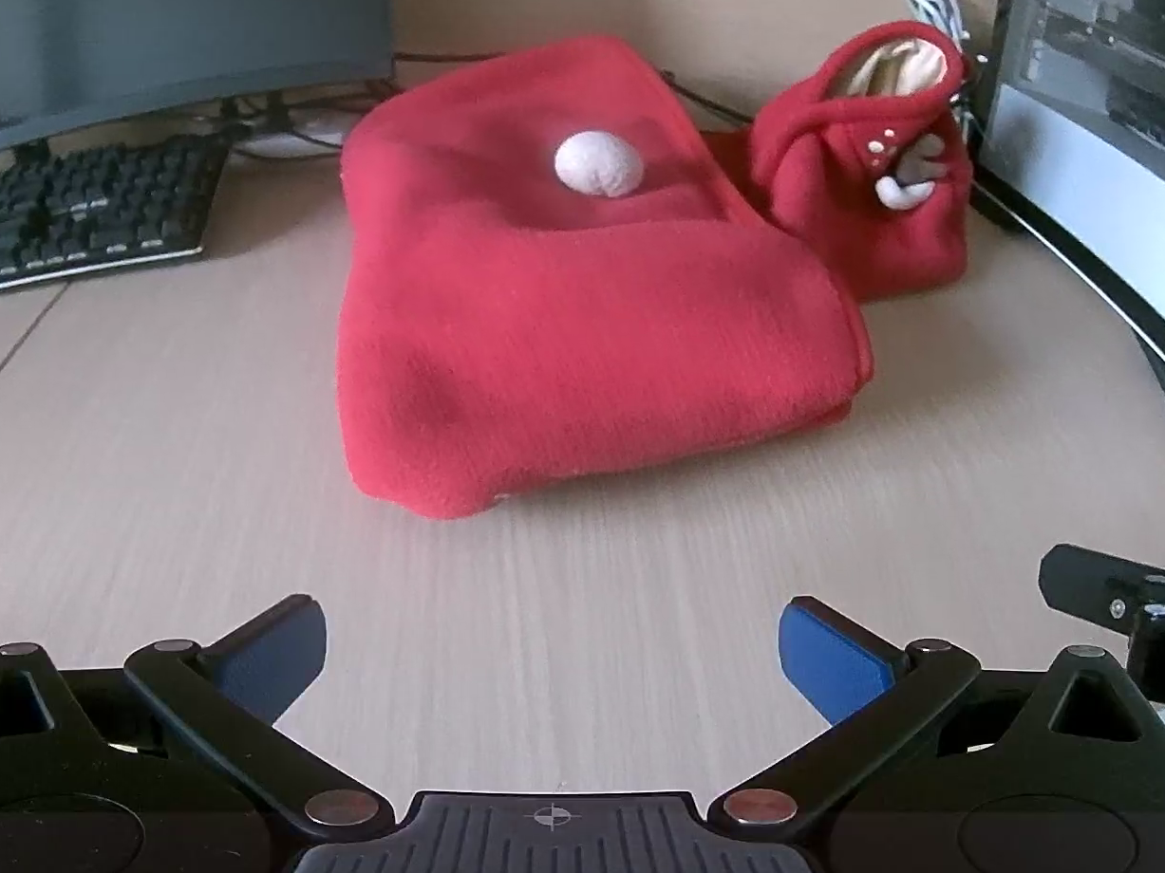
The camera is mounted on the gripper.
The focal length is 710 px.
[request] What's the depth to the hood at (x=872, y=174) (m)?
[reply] 0.413 metres
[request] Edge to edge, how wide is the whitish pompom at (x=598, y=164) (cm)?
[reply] 4.9 centimetres
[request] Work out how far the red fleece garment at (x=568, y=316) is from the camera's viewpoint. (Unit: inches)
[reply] 10.6 inches
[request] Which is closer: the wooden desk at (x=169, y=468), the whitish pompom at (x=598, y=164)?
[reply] the wooden desk
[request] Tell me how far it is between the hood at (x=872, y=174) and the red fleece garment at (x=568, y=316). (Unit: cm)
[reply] 27.9 centimetres
